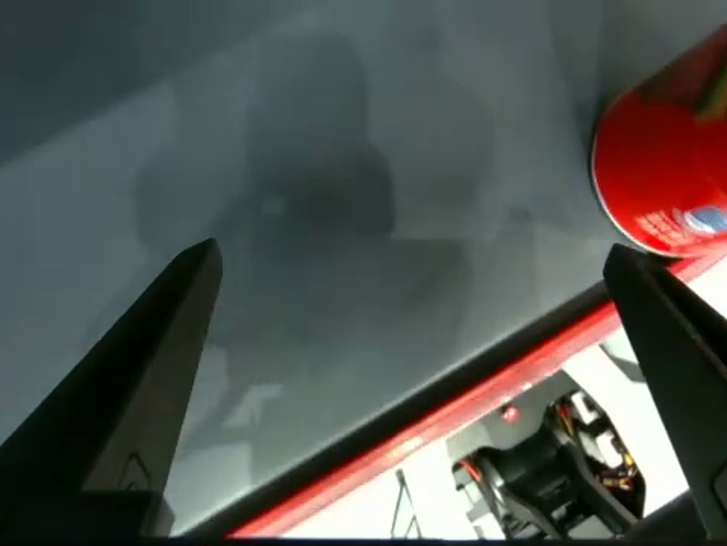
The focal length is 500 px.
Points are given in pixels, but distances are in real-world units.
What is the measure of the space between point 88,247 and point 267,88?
8.5 centimetres

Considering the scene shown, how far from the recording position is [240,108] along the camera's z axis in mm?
183

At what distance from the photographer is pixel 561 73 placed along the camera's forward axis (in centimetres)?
18.7

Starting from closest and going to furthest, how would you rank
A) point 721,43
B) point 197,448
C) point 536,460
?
point 721,43
point 197,448
point 536,460

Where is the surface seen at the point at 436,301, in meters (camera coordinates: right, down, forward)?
(0.027, 0.010, 0.180)

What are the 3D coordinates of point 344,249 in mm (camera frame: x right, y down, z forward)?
(-7, -8, 181)

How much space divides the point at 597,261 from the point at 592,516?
0.847 meters

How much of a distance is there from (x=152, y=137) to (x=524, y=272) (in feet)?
0.471

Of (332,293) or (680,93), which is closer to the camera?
(680,93)

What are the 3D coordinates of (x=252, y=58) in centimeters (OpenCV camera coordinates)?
(-4.1, -7.8, 18.5)

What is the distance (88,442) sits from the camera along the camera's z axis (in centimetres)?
7.3

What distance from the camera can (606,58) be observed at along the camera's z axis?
0.188m

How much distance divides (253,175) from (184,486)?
0.111 meters

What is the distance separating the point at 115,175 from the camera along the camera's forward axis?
18.0 cm

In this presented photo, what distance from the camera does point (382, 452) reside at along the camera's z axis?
17.7 cm

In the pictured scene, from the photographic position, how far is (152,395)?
3.53 inches

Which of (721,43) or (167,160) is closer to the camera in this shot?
(721,43)

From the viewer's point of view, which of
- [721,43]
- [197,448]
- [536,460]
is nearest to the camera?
[721,43]

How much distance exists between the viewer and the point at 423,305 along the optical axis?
0.180m

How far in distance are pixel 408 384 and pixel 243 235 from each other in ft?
0.260

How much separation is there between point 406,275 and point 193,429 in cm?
9.2

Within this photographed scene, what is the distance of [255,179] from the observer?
0.596 ft

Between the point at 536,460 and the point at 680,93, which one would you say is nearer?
the point at 680,93
